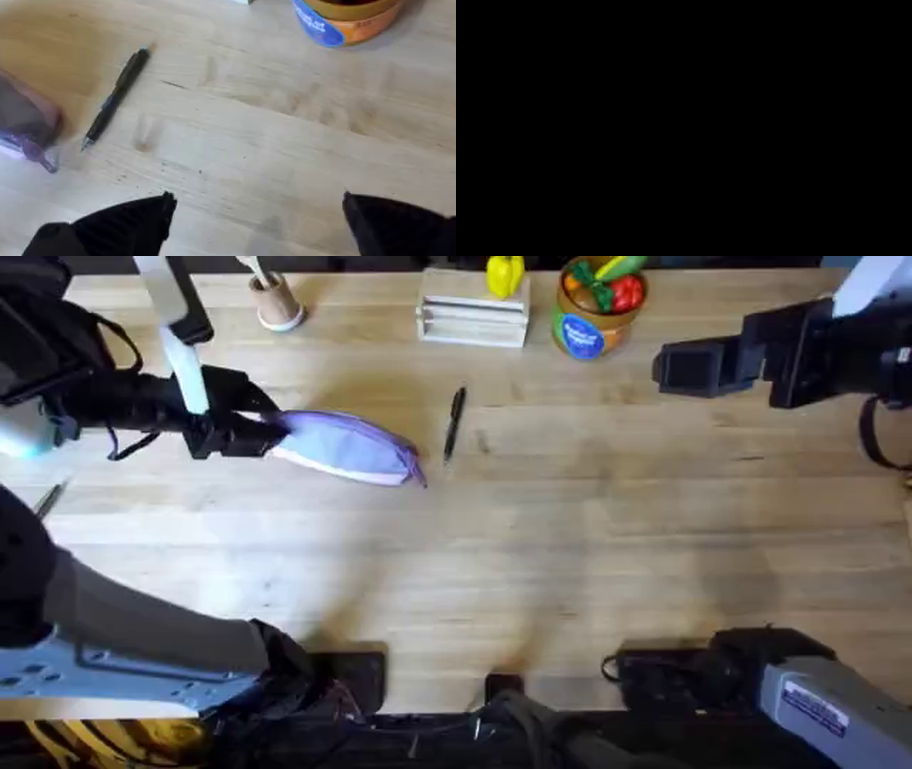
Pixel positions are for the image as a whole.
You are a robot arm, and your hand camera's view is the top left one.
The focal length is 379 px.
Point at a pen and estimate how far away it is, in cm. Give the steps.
Position in the image: (115, 97)
Edges: (84, 149), (145, 47)
Size in pixels = sqrt((145 - 84)^2 + (149 - 47)^2) = 119 px
True size ≈ 14.6 cm
Distance from the camera = focal length * true size / size in pixels = 379 * 14.6 / 119 = 46.5 cm
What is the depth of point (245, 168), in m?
0.431
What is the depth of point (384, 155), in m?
0.413
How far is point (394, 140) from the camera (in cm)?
41.4
